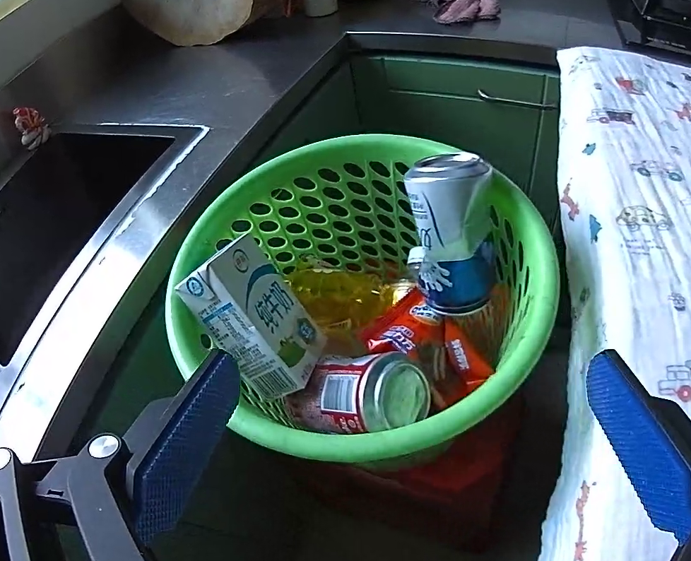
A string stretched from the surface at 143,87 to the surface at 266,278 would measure fifty-one centimetres.
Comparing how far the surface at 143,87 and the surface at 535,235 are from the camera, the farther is the surface at 143,87.
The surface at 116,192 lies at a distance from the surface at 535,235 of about sixty-two centimetres.
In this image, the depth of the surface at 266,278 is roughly thirty-two centimetres.
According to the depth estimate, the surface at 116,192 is sixty-two centimetres from the camera.
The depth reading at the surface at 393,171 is thirty-seven centimetres.
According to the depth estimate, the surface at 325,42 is fifty-nine centimetres from the camera.
